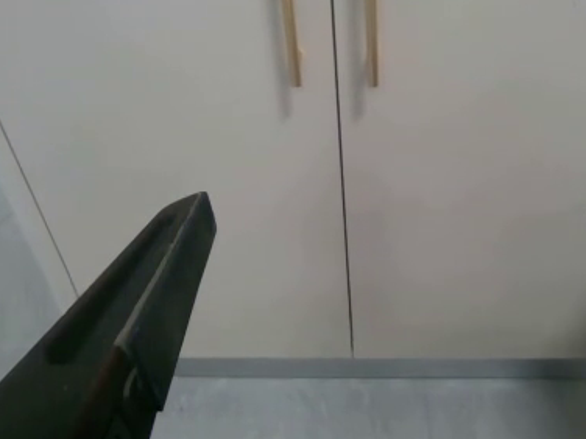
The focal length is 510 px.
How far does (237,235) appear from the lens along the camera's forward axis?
68.1 centimetres

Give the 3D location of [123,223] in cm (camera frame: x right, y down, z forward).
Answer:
(-21.4, 0.6, 69.4)

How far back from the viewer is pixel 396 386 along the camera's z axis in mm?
850

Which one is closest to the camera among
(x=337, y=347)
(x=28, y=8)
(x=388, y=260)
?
(x=28, y=8)

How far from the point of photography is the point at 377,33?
0.514 metres

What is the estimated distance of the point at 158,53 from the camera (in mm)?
562

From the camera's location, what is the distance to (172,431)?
0.838 meters

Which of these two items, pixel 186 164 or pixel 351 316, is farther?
pixel 351 316

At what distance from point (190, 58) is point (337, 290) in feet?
1.159

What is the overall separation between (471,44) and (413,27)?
62 mm

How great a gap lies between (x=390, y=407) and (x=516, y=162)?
0.464 m

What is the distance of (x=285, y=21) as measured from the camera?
1.623 feet

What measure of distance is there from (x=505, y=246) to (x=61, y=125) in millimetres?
558

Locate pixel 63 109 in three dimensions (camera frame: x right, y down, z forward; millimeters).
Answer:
(-256, -124, 618)

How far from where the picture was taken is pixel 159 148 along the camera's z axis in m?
0.627

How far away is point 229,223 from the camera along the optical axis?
67.2cm

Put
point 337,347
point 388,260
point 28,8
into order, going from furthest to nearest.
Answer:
point 337,347 > point 388,260 > point 28,8

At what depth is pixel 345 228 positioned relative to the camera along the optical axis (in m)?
0.653

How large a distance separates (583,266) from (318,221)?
1.182 ft

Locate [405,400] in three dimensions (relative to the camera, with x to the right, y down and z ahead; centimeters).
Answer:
(18.8, 30.3, 82.5)

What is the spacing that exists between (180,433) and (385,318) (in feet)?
1.255

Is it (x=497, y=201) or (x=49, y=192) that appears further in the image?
(x=49, y=192)
